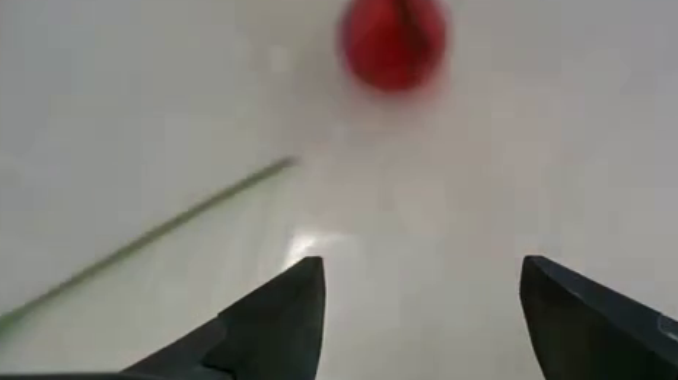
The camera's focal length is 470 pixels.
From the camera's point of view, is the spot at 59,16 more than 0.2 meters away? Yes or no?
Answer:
Yes
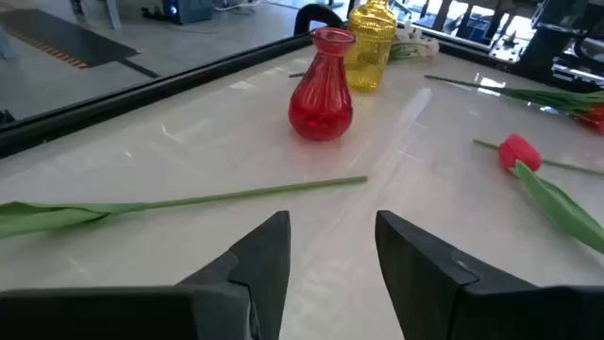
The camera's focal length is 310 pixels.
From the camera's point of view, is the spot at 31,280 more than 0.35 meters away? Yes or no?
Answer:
No
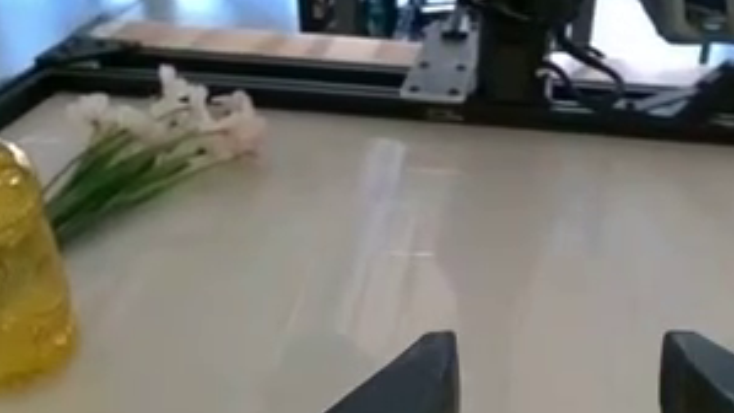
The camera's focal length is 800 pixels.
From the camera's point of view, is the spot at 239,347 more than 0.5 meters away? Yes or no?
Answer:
No
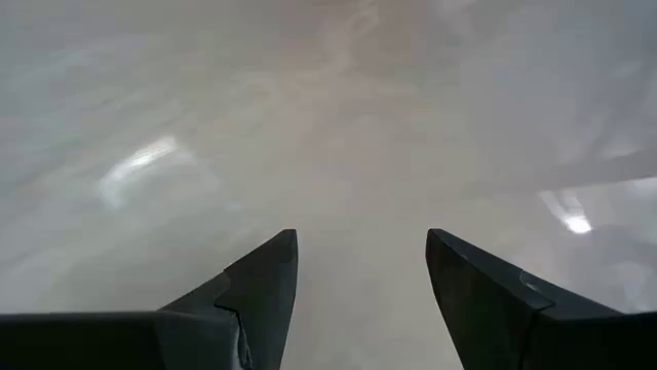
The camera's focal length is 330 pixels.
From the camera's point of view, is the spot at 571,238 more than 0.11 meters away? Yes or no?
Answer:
Yes
